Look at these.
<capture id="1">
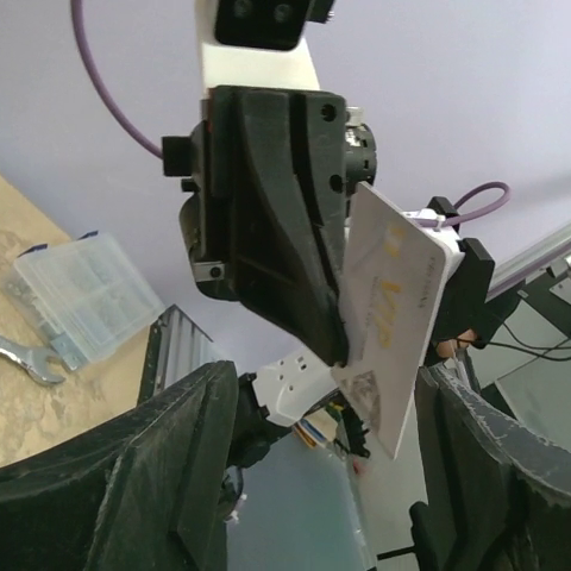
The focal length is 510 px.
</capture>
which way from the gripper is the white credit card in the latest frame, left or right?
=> right
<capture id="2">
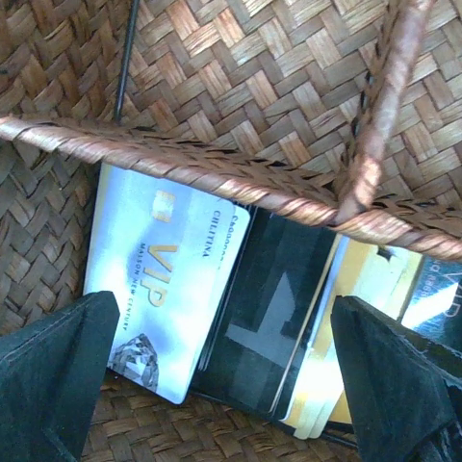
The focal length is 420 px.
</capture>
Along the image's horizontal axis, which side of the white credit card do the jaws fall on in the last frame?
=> right
